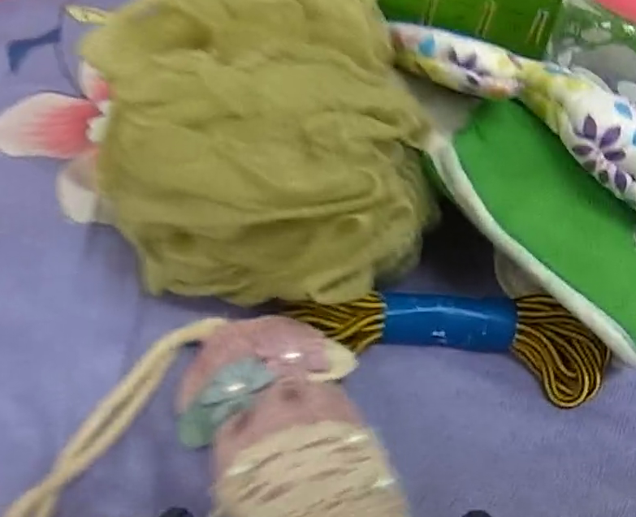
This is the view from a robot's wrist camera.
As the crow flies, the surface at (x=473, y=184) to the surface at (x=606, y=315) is 62 millimetres.
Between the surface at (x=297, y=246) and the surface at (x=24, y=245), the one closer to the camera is the surface at (x=297, y=246).
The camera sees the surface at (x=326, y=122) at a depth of 171 millimetres.
